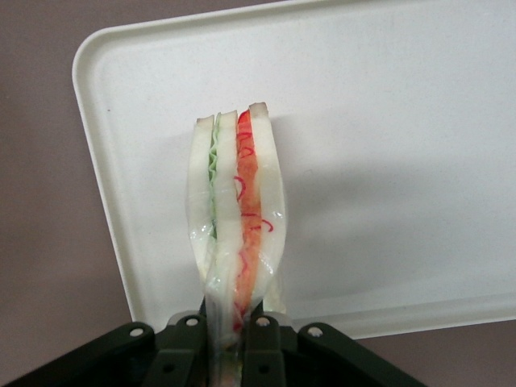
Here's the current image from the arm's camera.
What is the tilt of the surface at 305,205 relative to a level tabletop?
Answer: 1°.
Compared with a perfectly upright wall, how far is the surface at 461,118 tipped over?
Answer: 90°.
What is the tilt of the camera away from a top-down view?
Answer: 12°.
